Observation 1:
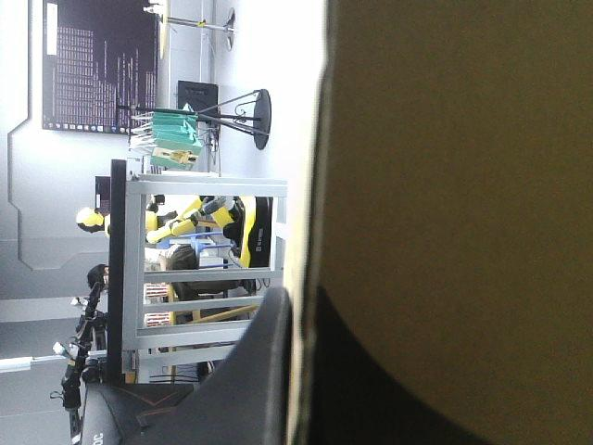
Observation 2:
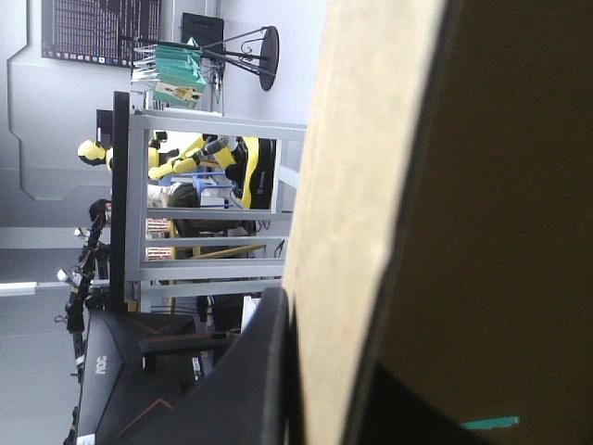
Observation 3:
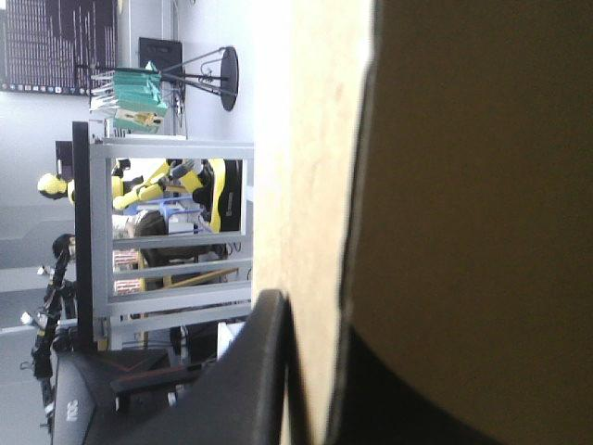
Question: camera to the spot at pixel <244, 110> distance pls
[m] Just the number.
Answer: 3.31

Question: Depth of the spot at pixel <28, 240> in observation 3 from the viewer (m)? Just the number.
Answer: 4.93

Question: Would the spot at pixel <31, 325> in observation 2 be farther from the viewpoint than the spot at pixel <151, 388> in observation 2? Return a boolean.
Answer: True

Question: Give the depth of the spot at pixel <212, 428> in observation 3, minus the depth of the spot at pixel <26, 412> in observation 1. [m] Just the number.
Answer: -3.67

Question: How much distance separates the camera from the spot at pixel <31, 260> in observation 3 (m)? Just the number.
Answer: 4.98

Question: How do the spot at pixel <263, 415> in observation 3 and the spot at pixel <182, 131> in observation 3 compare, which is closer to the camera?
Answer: spot at pixel <263, 415> in observation 3

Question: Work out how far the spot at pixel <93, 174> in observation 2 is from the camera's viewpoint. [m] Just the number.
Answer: 4.87

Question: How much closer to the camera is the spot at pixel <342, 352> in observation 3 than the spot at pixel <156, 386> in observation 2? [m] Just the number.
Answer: 1.39

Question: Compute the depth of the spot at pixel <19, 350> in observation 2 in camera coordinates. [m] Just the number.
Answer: 3.73

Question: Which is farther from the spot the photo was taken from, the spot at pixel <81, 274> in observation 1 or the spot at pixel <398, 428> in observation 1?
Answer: spot at pixel <81, 274> in observation 1

